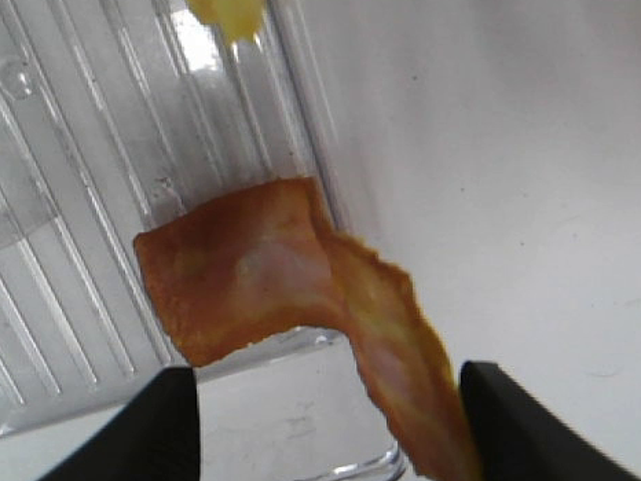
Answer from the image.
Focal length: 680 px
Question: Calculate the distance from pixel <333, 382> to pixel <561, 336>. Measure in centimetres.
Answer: Best guess: 6.8 cm.

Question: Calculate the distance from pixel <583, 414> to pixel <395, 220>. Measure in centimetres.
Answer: Best guess: 8.9 cm.

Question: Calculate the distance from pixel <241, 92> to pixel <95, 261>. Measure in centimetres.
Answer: Best guess: 6.0 cm.

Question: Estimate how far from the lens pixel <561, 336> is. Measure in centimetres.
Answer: Close to 19.8 cm.

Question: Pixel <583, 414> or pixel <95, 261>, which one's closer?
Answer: Pixel <95, 261>, by the look of it.

